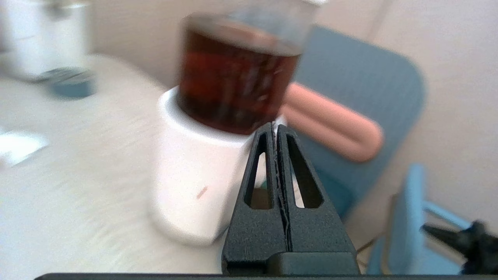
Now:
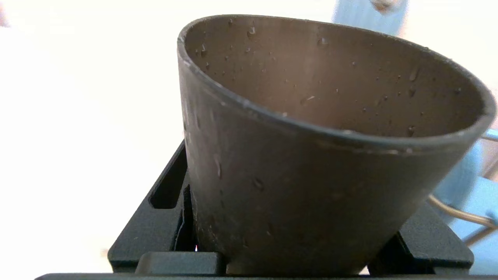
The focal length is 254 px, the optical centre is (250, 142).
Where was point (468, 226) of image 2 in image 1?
out of view
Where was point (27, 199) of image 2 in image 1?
[134, 183]
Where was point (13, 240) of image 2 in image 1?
[127, 201]
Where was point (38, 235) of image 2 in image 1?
[137, 202]
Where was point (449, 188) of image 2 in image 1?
[400, 262]
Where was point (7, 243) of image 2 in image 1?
[125, 201]
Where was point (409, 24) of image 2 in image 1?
[428, 120]
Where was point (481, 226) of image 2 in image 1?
out of view
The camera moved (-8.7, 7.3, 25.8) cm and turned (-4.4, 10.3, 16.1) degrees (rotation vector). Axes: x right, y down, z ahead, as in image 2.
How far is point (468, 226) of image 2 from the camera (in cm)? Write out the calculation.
In image 1: out of view, so can't triangulate
Depth ≈ 61.1 cm
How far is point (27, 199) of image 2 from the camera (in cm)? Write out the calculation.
In image 1: (134, 183)
Lens distortion: small
With the camera's turn undone = (134, 183) rotated by (4.4, -10.3, -16.1) degrees = (92, 206)
Disparity in x = 92 - 27 = 65 px
Pixels from centre = 92 - 250 = -158 px
Depth = (focal length × move right - pixels from centre × move ahead) / disparity = (254 × (-8.7) - (-158) × 25.8) / 65 = (-2209.8 - (-4076.4)) / 65 = 1866.6 / 65 = 28.7 cm
